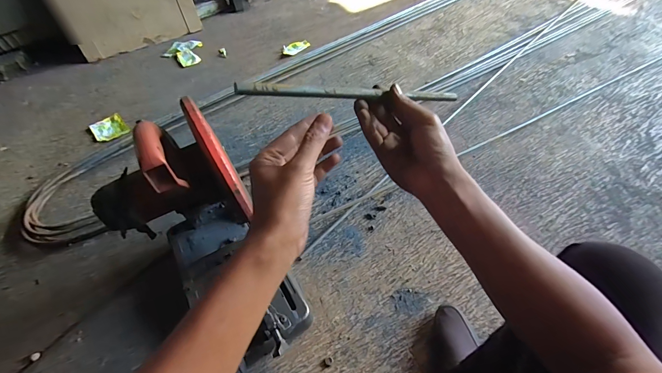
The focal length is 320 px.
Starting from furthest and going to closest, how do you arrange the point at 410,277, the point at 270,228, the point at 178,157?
the point at 410,277
the point at 178,157
the point at 270,228

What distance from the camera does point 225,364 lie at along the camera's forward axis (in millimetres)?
240

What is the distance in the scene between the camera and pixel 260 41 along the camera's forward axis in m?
1.723

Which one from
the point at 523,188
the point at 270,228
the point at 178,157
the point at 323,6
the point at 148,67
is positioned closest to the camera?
the point at 270,228

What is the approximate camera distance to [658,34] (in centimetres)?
149.6

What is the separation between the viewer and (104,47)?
1666mm

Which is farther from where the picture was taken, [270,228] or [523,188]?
[523,188]

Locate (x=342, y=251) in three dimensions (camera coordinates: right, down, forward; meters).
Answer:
(0.032, 0.190, 0.926)

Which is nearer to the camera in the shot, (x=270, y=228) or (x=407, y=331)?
(x=270, y=228)

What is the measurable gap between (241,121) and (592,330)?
4.164ft

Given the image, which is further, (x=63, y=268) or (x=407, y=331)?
(x=63, y=268)

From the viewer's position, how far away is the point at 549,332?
1.013ft

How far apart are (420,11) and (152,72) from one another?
4.921 feet

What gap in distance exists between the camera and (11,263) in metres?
0.950

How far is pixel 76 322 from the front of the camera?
0.845m

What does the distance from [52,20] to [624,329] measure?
89.14 inches

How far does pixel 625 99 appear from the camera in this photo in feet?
3.982

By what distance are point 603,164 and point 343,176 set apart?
2.795 ft

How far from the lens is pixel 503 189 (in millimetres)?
1009

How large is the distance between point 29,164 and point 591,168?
2.008 metres

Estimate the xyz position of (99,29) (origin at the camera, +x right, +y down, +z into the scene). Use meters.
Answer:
(-1.182, -0.801, 1.619)

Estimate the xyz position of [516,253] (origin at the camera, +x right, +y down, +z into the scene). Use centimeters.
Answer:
(18.7, 6.7, 31.9)

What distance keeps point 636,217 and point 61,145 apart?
201.4 centimetres
